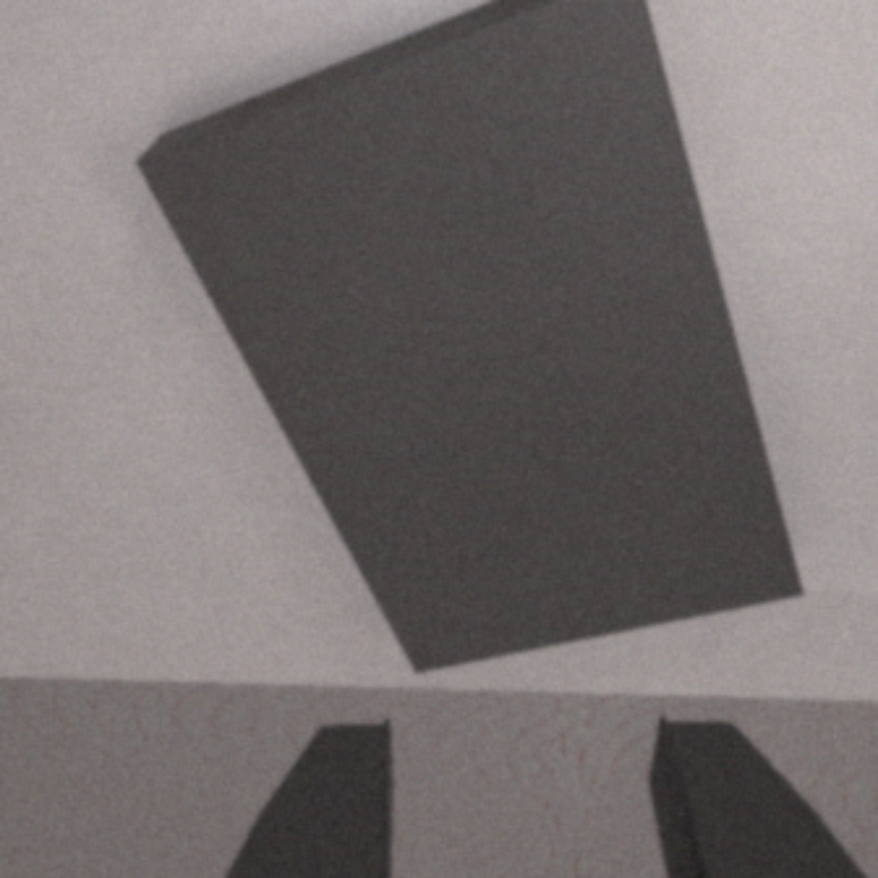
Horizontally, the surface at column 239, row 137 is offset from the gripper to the left.
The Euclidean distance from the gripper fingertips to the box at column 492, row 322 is 14.6 centimetres.
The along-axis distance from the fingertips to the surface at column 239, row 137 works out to 15.1 centimetres.
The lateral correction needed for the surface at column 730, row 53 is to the right.
